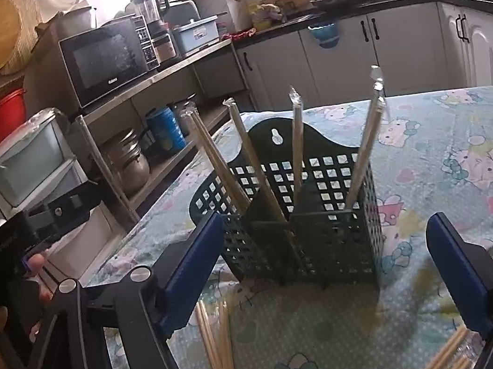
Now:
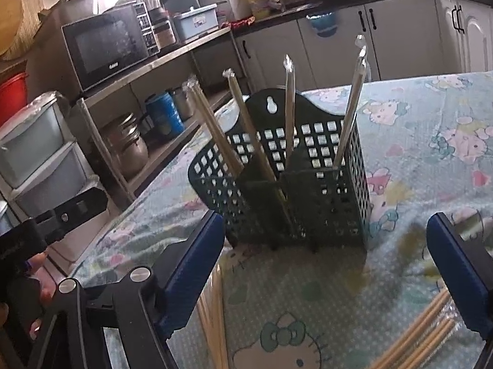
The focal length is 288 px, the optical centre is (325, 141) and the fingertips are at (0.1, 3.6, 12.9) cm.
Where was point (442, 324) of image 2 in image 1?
[459, 363]
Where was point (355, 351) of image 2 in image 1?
out of view
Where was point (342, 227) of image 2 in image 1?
[356, 266]
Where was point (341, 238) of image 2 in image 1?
[353, 275]
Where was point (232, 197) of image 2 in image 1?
[237, 233]
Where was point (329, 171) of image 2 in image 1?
[342, 214]
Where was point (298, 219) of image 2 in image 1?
[308, 257]
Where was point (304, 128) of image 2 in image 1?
[312, 161]
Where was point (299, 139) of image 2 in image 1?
[307, 172]
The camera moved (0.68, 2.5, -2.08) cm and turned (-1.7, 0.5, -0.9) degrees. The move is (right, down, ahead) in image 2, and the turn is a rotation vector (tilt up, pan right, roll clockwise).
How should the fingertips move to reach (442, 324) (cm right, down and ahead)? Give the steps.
Match in image 1: (459, 363)
Lens distortion: too large to triangulate
Depth ≈ 18.7 cm
Right of the camera ≈ 9.6 cm
Down from the camera ≈ 15.1 cm
From the fingertips = (right, down, depth) − fingertips = (9.6, 15.1, 18.7) − (0.1, 3.6, 12.9) = (9.5, 11.5, 5.8) cm
If I closed now, would that point be between the fingertips? no
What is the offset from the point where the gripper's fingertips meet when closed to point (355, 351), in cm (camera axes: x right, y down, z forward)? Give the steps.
Match in image 1: out of view, so can't triangulate
Depth ≈ 19.0 cm
Right of the camera ≈ 2.4 cm
Down from the camera ≈ 17.4 cm
From the fingertips = (right, down, depth) − fingertips = (2.4, 17.4, 19.0) − (0.1, 3.6, 12.9) = (2.3, 13.8, 6.1) cm
If I closed now, would that point be between the fingertips? no
